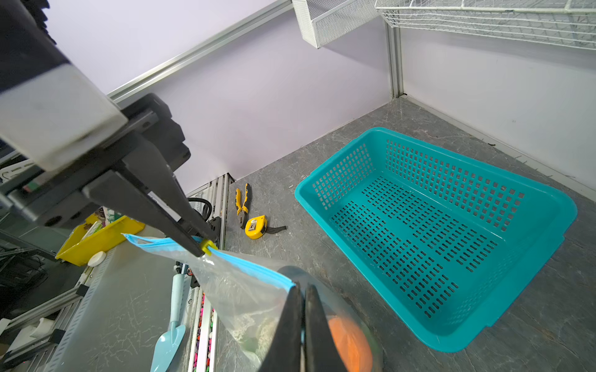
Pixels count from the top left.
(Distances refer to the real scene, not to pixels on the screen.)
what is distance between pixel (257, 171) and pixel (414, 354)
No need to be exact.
631mm

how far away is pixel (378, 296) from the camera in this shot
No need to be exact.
365mm

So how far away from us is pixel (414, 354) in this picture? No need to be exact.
300mm

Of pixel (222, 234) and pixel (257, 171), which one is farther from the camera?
pixel (257, 171)

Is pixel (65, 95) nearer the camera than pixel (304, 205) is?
yes

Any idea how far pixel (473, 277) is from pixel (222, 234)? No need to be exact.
579mm

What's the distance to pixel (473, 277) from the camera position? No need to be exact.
331mm

